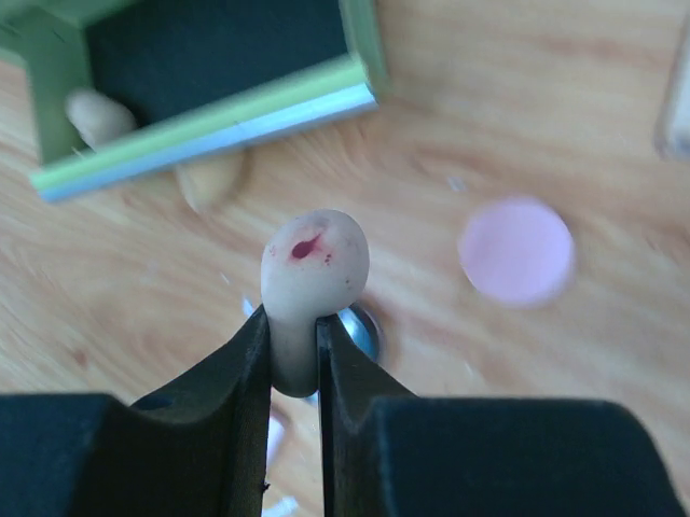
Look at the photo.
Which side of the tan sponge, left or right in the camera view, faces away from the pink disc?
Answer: Left
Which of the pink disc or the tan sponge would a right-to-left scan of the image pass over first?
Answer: The pink disc
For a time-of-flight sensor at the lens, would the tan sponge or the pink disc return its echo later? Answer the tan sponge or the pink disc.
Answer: The pink disc
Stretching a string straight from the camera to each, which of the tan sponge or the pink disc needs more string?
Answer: The pink disc
